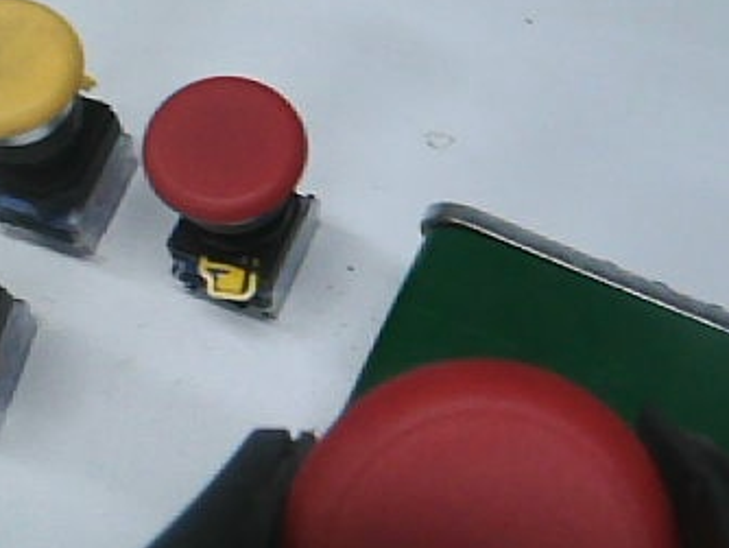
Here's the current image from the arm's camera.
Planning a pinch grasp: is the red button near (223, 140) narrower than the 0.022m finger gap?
no
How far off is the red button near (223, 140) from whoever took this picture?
The depth is 25.1cm.
